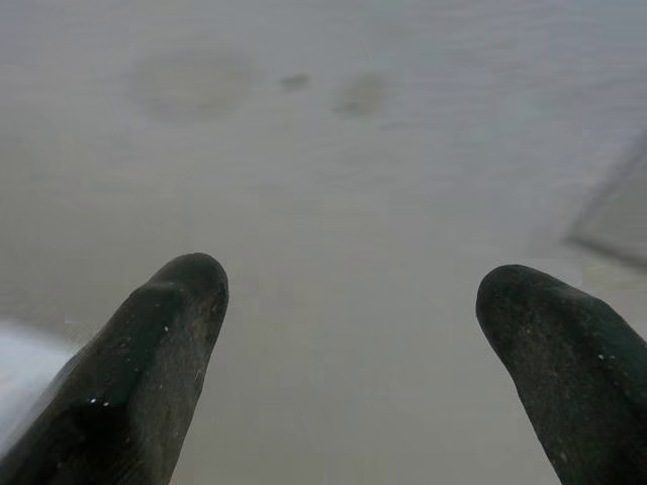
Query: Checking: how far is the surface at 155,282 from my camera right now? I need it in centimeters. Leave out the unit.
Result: 8.1
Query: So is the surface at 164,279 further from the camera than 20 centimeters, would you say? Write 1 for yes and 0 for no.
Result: 0
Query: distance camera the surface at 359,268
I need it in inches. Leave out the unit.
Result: 11.8
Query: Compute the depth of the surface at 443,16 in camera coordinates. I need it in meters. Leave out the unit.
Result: 0.219
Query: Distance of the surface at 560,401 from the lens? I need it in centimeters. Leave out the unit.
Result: 7.2
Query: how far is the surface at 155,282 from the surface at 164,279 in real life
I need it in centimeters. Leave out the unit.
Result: 0.2
